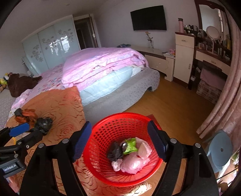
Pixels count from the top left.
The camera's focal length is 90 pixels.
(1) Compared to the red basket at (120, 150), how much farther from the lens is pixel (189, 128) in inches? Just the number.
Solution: 15.7
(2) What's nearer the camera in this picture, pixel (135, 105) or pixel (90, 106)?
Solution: pixel (90, 106)
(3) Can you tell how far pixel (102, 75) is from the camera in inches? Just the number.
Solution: 31.1
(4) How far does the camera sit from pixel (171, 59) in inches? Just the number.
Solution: 43.4
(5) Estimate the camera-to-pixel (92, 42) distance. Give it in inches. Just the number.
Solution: 129.9
